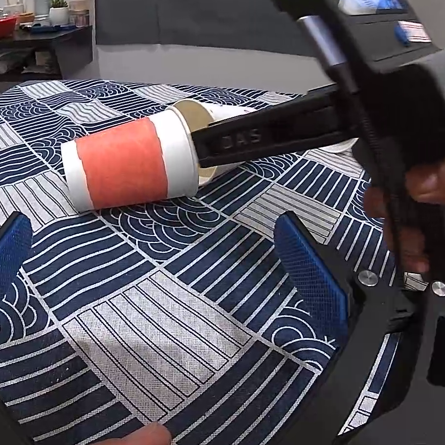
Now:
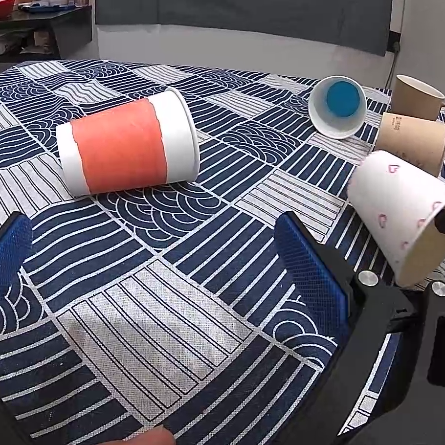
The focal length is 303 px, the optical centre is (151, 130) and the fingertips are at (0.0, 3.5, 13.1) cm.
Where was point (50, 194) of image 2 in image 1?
[55, 210]
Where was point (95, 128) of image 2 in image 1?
[97, 145]
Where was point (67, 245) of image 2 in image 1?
[72, 257]
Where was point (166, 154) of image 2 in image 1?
[166, 170]
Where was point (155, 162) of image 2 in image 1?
[156, 177]
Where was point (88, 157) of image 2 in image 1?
[91, 172]
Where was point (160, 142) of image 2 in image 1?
[161, 158]
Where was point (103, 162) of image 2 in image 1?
[106, 178]
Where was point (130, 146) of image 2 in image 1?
[132, 163]
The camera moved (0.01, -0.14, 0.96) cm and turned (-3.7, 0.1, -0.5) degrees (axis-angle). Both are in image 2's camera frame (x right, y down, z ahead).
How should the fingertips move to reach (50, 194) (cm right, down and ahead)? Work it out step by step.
Match in image 1: (55, 210)
Lens distortion: small
Corrected for the turn = (55, 210) rotated by (3.7, -0.1, 0.5) degrees = (55, 189)
Shift in x = 55 - 50 = 5 px, too small to triangulate
Depth by eye: about 21.6 cm
Right of the camera: about -7.6 cm
Down from the camera: about 4.9 cm
Offset = (right, down, depth) - fingertips = (-7.6, 4.9, 21.6) - (0.0, 3.5, 13.1) = (-7.6, 1.4, 8.5) cm
Between the fingers? no
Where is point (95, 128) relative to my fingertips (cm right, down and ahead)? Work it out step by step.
Match in image 1: (97, 145)
Lens distortion: small
Corrected for the turn = (97, 145) rotated by (3.7, -0.1, 0.5) degrees = (96, 125)
Shift in y = 125 - 128 = -3 px, too small to triangulate
Depth by eye: about 19.9 cm
Right of the camera = (x - centre x) * depth / focal length = (95 - 151) * 19.9 / 303 = -3.7 cm
Down from the camera = (y - centre y) * depth / focal length = (128 - 130) * 19.9 / 303 = -0.1 cm
Offset = (right, down, depth) - fingertips = (-3.7, -0.1, 19.9) - (0.0, 3.5, 13.1) = (-3.7, -3.6, 6.8) cm
Between the fingers? no
